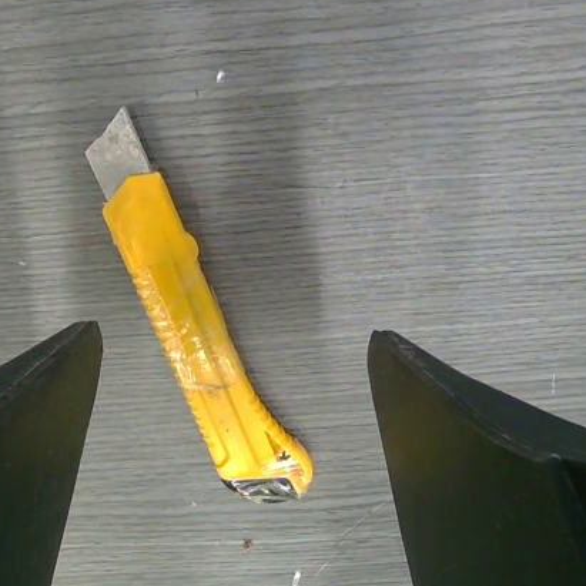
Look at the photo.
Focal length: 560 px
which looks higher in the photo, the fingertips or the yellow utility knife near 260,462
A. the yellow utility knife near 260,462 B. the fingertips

B

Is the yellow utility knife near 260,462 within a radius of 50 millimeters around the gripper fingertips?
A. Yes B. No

B

